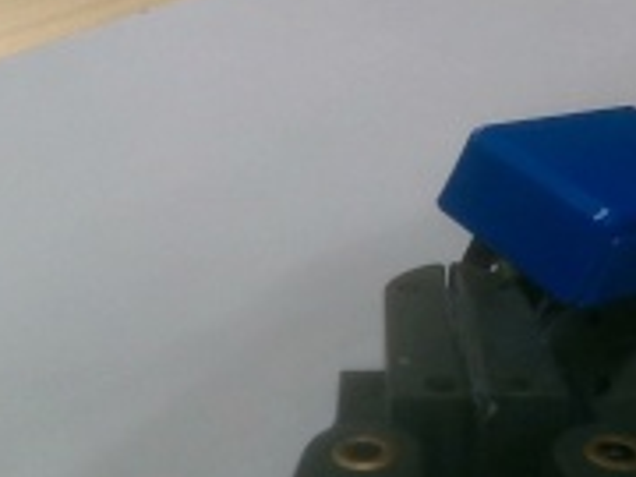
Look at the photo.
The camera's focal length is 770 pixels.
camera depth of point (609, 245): 96 millimeters
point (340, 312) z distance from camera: 184 millimeters
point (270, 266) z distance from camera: 195 millimeters
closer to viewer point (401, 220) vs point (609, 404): point (609, 404)
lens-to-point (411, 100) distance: 246 millimeters
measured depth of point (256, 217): 208 millimeters
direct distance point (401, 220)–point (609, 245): 112 millimeters
